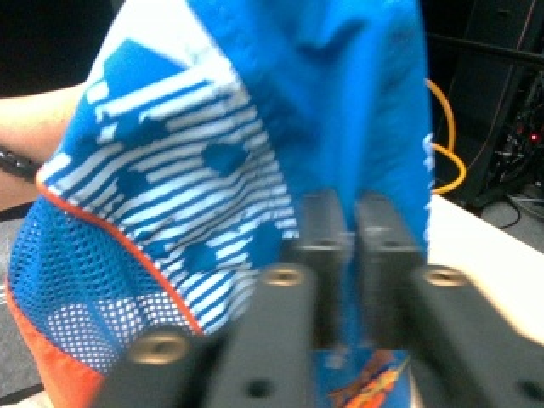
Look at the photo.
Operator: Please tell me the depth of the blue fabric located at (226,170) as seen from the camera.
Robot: 0.107 m
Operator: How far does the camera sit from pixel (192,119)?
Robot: 0.095 m
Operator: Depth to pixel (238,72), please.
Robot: 0.093 m
